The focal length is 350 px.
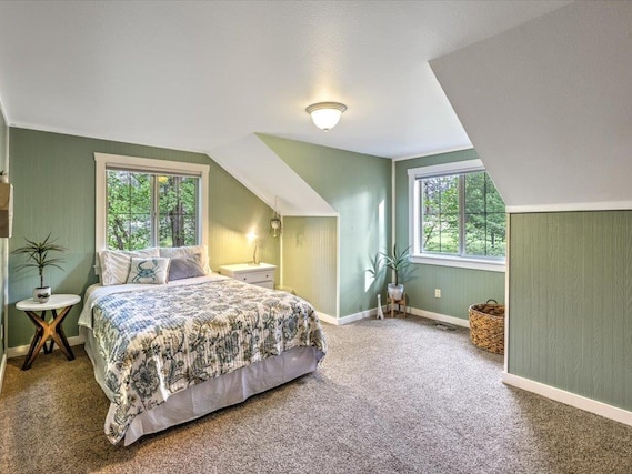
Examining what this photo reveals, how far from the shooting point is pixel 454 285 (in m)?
4.54

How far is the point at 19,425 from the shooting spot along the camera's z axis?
2.18 m

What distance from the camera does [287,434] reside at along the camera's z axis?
218 cm

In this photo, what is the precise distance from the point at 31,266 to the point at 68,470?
7.65 feet

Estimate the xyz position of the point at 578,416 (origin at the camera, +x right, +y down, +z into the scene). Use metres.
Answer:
(1.76, 1.21, 2.45)

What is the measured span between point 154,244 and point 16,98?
199cm

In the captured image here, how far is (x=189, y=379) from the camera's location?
225cm

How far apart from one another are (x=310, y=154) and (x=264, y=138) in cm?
65

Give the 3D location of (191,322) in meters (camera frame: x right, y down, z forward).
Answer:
(-0.86, 0.59, 2.38)

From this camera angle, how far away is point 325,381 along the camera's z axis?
2.91 metres

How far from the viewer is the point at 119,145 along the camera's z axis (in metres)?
3.86

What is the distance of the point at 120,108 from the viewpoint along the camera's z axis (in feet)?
9.32

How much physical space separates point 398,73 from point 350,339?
2760mm

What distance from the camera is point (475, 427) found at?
2.29 metres

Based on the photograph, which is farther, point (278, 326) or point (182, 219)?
point (182, 219)

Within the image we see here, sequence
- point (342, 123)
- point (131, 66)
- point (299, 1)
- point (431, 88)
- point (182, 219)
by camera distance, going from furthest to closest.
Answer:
point (182, 219), point (342, 123), point (431, 88), point (131, 66), point (299, 1)

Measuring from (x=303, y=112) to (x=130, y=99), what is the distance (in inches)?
53.6

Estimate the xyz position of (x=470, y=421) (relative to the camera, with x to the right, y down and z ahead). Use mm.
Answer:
(1016, 1219, 2369)

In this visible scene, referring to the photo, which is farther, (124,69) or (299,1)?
(124,69)

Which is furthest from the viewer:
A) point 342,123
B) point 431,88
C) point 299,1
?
point 342,123

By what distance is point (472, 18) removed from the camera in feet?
5.44

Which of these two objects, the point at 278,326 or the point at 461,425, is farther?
the point at 278,326

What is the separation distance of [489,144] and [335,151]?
2201 mm
